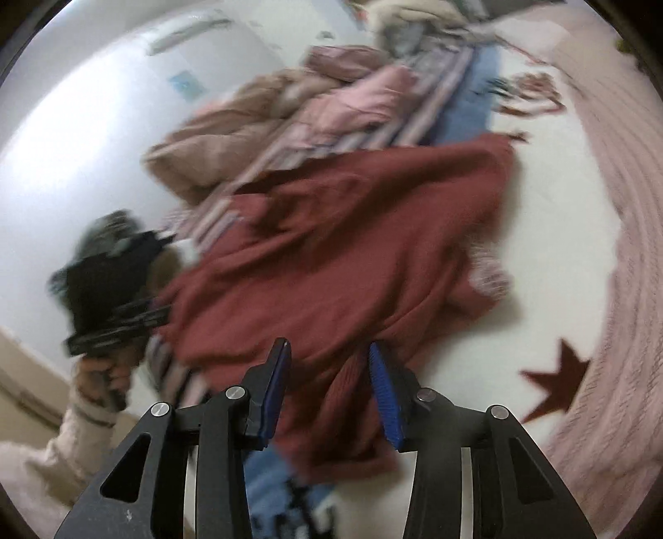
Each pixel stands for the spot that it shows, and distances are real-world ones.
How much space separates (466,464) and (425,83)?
0.638 m

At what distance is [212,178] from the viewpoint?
0.693m

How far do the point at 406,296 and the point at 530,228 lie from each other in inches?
4.05

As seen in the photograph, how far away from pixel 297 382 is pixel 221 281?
118mm

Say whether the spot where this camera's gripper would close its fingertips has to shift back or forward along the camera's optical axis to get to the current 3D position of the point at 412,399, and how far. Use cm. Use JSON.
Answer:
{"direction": "back", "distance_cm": 5.4}

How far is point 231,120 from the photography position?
0.720 metres

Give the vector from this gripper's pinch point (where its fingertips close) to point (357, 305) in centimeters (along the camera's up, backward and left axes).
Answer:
(2.4, -0.4, -1.5)

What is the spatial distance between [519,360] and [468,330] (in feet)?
0.114

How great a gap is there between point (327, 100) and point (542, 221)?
476mm

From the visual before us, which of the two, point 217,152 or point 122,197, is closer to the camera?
point 217,152

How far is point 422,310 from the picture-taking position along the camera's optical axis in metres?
0.119

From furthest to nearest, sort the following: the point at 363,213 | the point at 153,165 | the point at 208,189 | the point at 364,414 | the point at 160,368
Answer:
the point at 208,189, the point at 153,165, the point at 160,368, the point at 363,213, the point at 364,414

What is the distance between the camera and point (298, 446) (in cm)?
11.4

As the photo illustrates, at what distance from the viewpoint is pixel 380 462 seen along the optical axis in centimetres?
10.2

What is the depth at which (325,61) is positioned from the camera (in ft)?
2.234

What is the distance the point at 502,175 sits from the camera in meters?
0.139

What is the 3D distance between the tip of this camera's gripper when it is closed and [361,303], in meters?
0.031

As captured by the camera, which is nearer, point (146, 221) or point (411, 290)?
point (411, 290)

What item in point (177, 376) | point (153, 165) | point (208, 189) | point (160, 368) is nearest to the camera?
point (177, 376)

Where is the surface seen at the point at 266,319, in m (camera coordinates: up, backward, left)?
(-0.025, -0.166, 0.040)

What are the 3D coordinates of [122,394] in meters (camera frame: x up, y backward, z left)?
(-0.149, -0.233, 0.270)

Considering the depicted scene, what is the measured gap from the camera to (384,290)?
0.130 metres

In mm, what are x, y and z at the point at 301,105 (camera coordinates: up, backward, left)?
(707, -841, 97)

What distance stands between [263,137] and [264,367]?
35.19 inches

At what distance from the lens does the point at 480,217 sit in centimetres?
12.9

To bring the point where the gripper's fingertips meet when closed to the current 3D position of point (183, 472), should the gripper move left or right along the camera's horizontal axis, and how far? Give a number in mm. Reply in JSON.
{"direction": "left", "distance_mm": 45}

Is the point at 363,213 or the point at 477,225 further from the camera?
the point at 363,213
